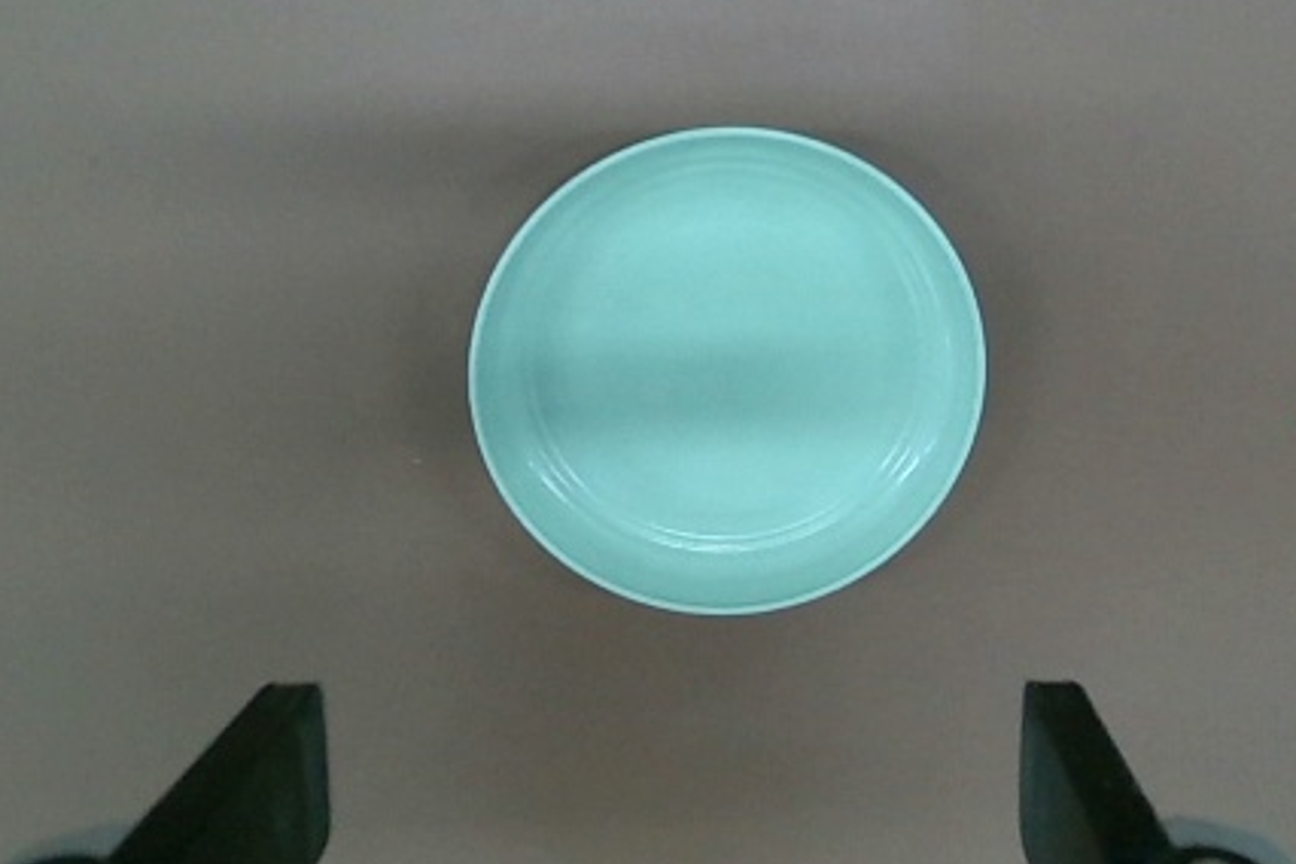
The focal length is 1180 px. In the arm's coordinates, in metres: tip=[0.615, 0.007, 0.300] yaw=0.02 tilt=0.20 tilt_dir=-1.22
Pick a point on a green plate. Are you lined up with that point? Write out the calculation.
Green plate: pixel (731, 342)
Going straight down, the gripper lands at: (670, 206)
Gap right in the image ≈ 0.023 m
Gap up in the image ≈ -0.056 m
Image right, in the arm's axes = (cos(yaw), sin(yaw)) = (cos(0.02), sin(0.02)) = (1.000, 0.020)
Image up, in the arm's axes = (-sin(yaw), cos(yaw)) = (-0.020, 1.000)
Move = gap right × image right + gap up × image up = 0.023 × (1.000, 0.020) + (-0.056) × (-0.020, 1.000) = (0.024, -0.056) m
Goal = tip + move = (0.615, 0.007) + (0.024, -0.056) = (0.639, -0.049) m
Length of the move = √(0.024² + (-0.056)²) = 0.061 m
Lined up (within 0.02 m)? 0.061 ≥ 0.02, so no
